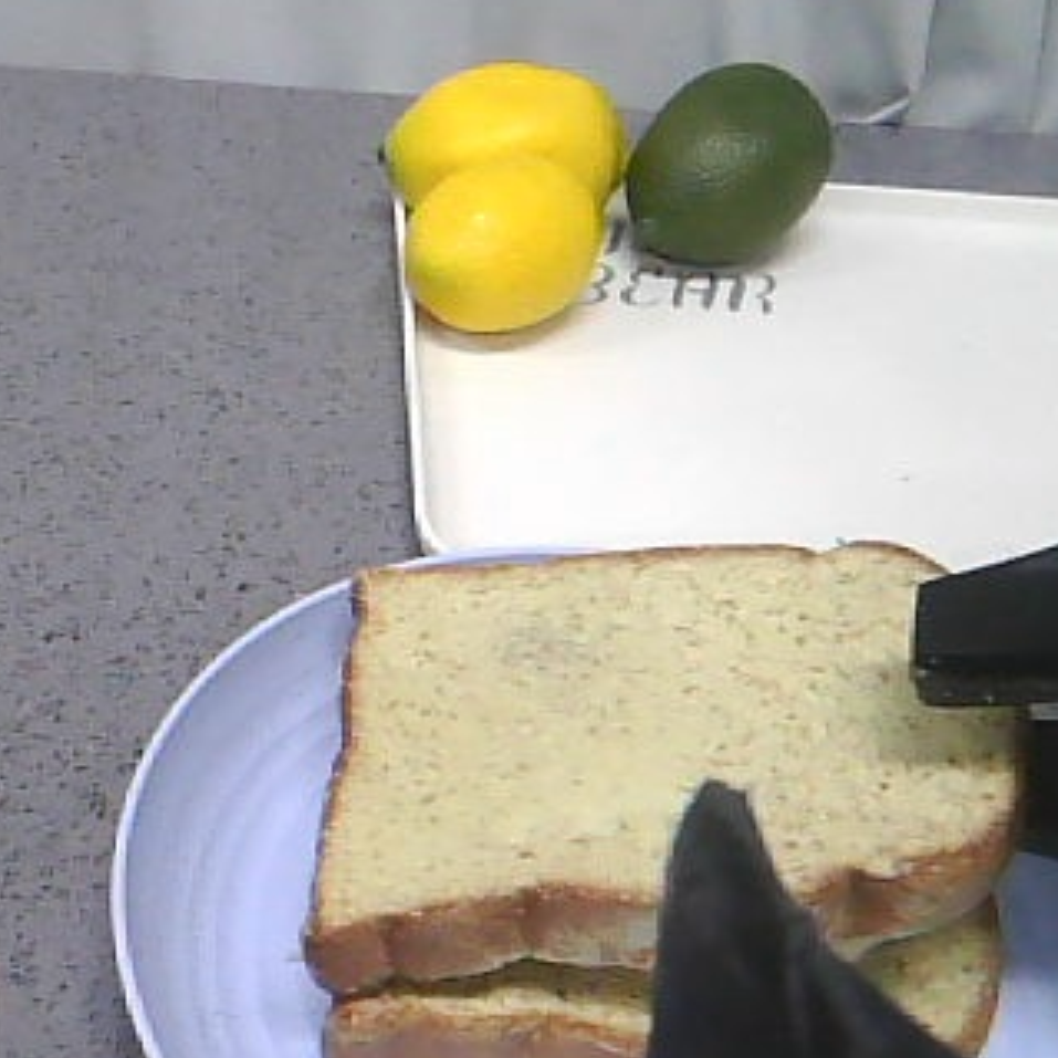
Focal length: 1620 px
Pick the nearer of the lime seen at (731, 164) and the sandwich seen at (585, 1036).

the sandwich

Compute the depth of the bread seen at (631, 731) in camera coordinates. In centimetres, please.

34.4 centimetres

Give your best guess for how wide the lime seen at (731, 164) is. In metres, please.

0.078 metres

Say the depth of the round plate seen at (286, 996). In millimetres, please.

344 millimetres

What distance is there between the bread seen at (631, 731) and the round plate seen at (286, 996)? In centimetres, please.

9.2 centimetres

